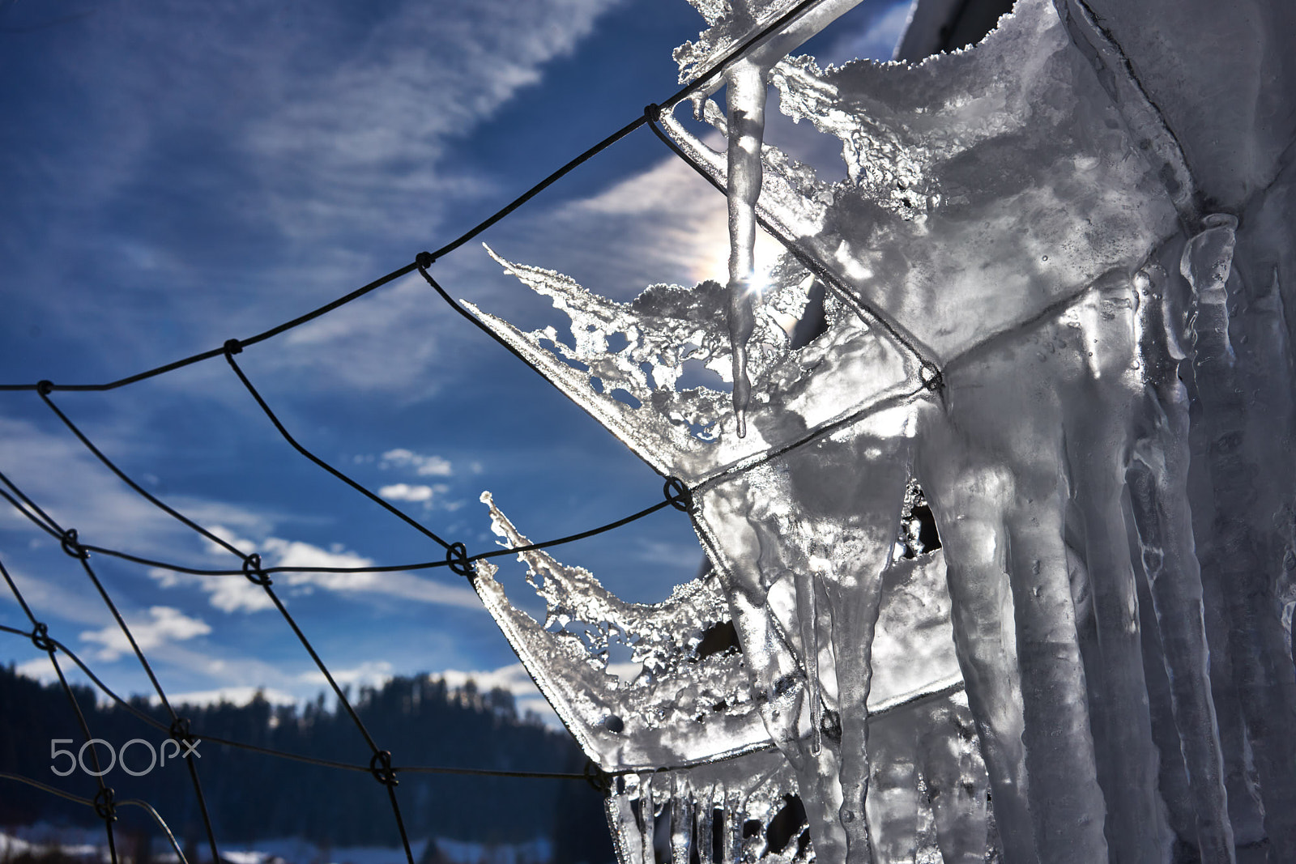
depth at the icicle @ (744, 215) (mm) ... 513
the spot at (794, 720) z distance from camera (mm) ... 631
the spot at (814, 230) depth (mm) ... 554
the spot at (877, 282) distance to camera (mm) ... 551
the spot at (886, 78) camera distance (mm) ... 507
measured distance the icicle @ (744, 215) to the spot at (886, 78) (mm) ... 86
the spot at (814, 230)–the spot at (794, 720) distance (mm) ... 267
